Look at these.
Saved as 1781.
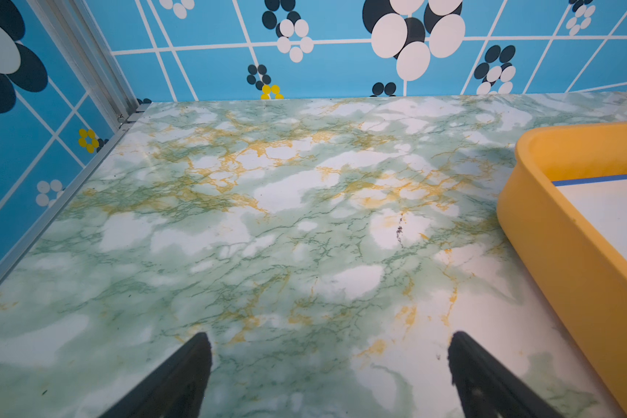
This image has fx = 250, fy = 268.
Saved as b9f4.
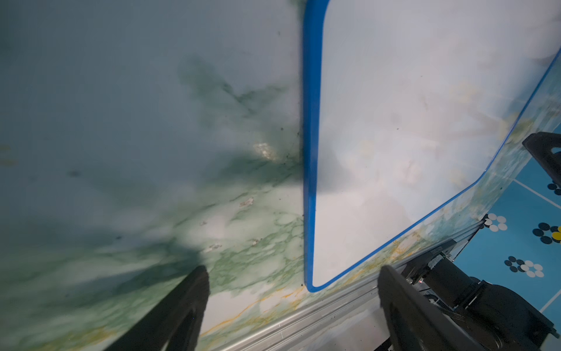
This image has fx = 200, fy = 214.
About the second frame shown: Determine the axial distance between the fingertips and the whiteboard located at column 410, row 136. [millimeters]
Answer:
About 68 mm, forward only.
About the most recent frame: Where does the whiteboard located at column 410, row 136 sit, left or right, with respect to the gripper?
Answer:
Hmm, right.
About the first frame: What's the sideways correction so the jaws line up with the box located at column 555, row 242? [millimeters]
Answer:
About 157 mm to the right, I think.
